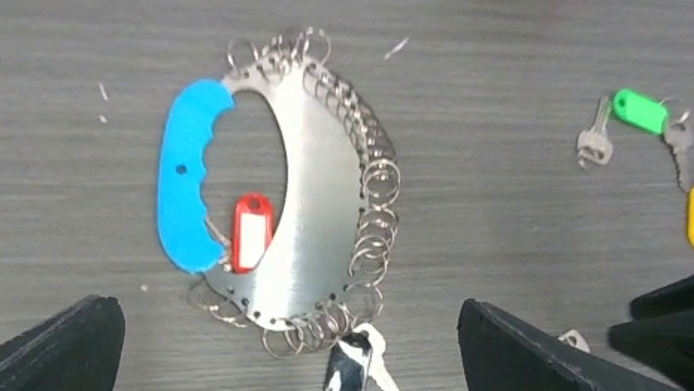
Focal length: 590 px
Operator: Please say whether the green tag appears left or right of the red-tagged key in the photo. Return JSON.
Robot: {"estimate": "right"}
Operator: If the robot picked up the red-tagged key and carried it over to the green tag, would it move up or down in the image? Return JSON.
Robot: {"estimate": "up"}
